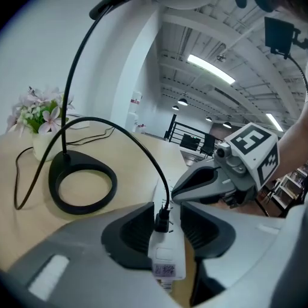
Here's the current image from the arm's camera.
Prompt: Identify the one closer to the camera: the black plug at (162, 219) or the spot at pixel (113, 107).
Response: the black plug at (162, 219)

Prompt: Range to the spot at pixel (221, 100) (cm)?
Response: approx. 279.6 cm

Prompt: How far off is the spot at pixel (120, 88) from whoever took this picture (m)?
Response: approx. 0.875 m

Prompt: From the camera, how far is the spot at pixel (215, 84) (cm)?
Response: approx. 193.9 cm

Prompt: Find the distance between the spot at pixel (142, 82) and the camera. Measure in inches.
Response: approx. 76.3 in

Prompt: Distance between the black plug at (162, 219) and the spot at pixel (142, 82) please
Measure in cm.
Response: approx. 264.8 cm

